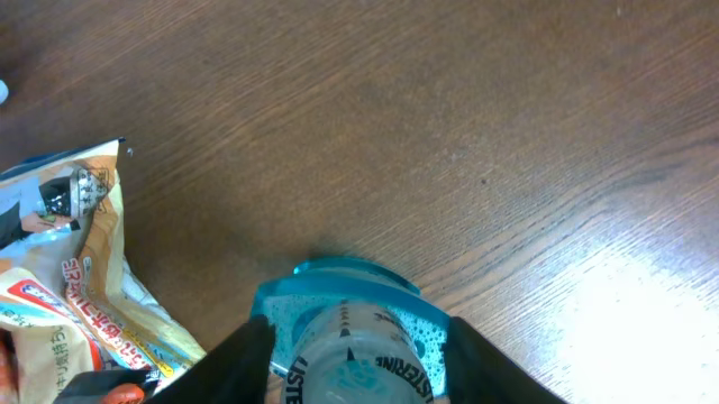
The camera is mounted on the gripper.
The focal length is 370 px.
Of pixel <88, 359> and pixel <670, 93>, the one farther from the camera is pixel <670, 93>.
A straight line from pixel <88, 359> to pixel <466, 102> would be 292 millimeters long.
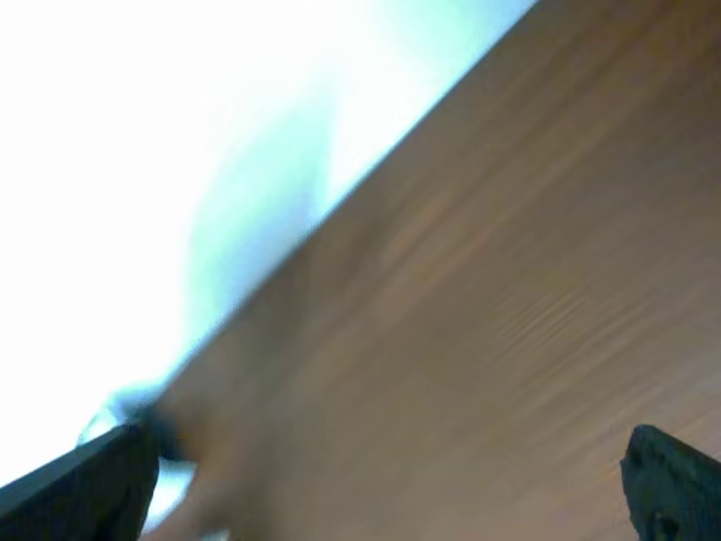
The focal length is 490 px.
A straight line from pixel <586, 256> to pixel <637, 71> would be 159 millimeters long.
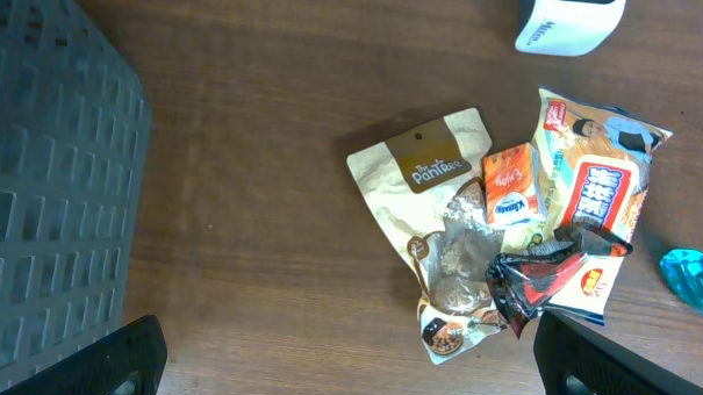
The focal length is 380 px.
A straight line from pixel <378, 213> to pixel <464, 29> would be 238 millimeters long.
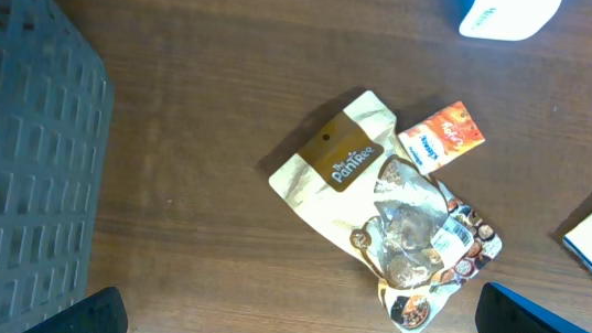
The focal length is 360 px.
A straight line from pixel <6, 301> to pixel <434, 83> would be 446 millimeters long.
